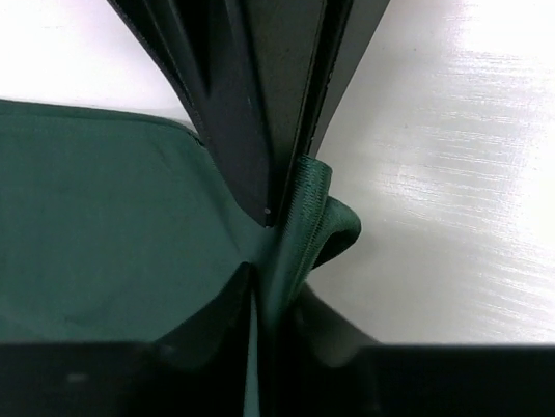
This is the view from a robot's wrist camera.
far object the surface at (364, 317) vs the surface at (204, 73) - The surface at (364, 317).
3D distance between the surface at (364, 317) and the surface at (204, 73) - 97 millimeters.
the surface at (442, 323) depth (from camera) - 130 millimeters.
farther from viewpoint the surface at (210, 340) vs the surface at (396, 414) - The surface at (210, 340).
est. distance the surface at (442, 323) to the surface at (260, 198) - 76 millimeters.
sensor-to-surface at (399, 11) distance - 127 millimeters.
